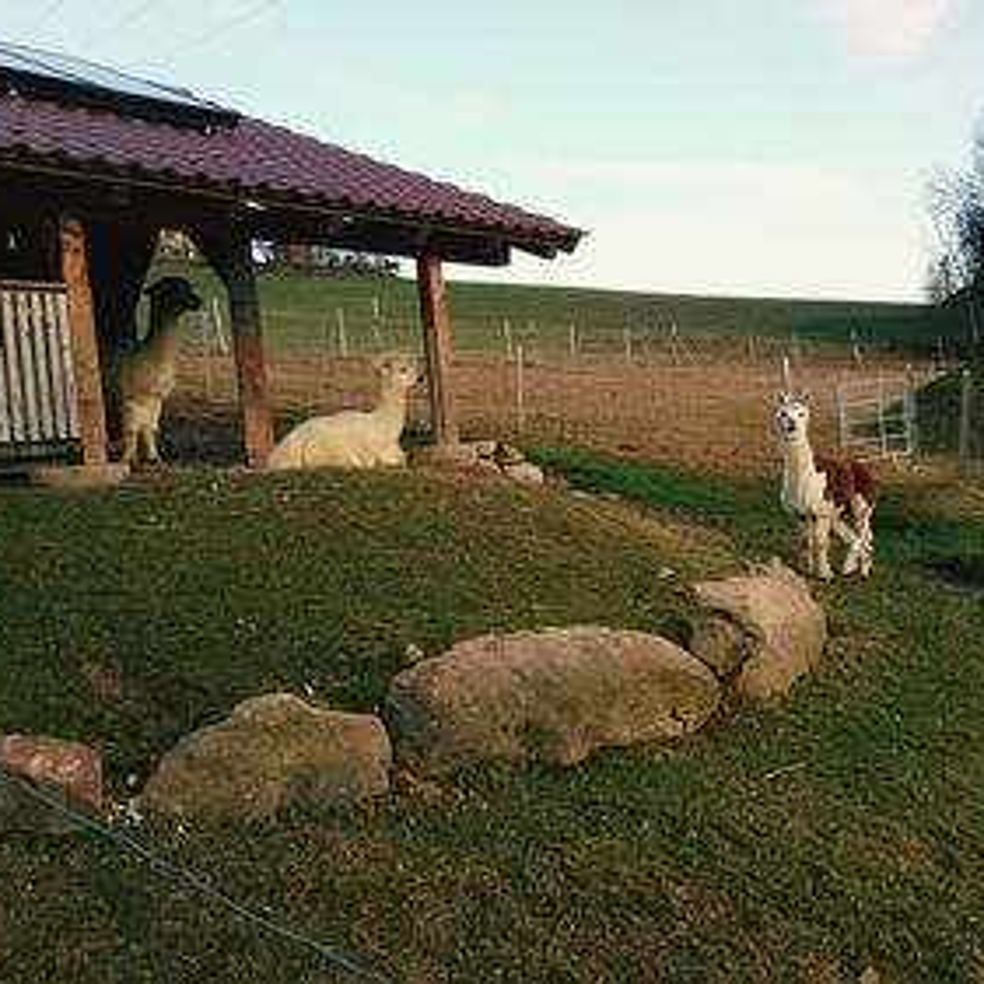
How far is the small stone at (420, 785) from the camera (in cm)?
614.1
